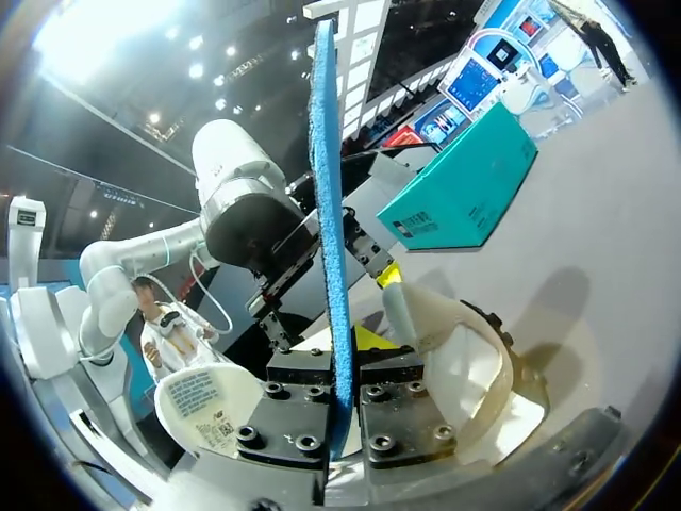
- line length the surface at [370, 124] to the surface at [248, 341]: 6.28 meters.
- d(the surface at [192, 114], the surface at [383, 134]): 5.11 meters.
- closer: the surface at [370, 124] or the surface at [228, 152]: The surface at [228, 152].
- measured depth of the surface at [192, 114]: 3.17 meters.
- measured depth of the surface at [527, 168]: 0.32 meters.
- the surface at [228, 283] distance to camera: 2.51 meters.
